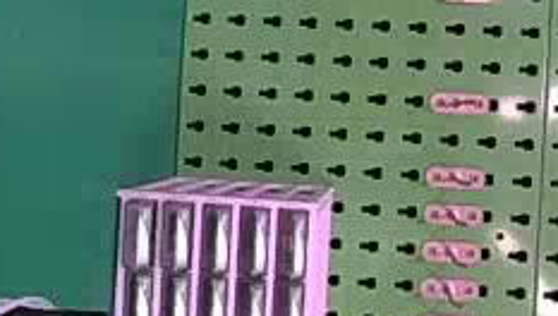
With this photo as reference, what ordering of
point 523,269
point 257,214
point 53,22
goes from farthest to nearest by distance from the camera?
point 523,269
point 257,214
point 53,22

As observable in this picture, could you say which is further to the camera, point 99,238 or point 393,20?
point 393,20

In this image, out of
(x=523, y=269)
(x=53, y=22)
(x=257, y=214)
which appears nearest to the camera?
(x=53, y=22)

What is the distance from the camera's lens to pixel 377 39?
2.233ft

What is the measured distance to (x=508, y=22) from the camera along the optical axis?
0.64 m

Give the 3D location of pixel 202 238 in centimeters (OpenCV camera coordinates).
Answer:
(-8.0, 8.6, 58.8)

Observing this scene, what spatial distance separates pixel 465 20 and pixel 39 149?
0.52 m

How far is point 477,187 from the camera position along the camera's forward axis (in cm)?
66.5

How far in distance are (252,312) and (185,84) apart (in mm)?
330

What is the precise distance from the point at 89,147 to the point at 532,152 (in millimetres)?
530

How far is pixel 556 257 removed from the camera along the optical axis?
0.68 m

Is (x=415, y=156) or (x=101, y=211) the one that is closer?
(x=101, y=211)

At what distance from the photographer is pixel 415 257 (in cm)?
68.9

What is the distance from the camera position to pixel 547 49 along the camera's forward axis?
63.3 centimetres

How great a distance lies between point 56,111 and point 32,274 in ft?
0.47

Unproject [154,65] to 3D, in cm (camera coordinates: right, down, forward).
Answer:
(-15.1, -11.6, 66.4)

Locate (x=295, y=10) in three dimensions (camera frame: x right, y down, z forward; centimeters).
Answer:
(2.4, -20.2, 70.2)

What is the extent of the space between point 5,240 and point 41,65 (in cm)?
14.6

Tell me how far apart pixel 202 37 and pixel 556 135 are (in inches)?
19.72

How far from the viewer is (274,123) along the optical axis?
0.72m

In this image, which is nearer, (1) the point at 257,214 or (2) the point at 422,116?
(1) the point at 257,214

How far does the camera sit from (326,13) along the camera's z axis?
693 millimetres

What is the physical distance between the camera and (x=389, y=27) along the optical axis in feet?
2.31
